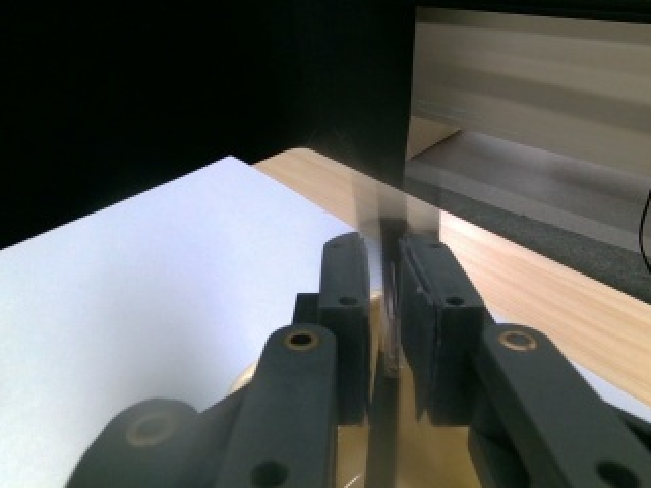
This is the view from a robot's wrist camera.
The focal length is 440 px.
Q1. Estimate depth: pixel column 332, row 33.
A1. Somewhere near 1.05 m.

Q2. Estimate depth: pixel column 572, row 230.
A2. Somewhere near 1.38 m.

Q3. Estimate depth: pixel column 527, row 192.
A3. Somewhere near 1.58 m.

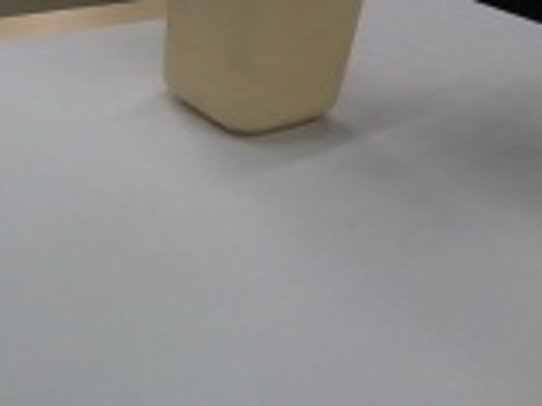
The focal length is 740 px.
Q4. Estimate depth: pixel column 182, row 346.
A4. Somewhere near 0.25 m.

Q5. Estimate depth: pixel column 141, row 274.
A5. Somewhere near 0.28 m.

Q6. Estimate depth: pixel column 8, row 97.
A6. Somewhere near 0.40 m.

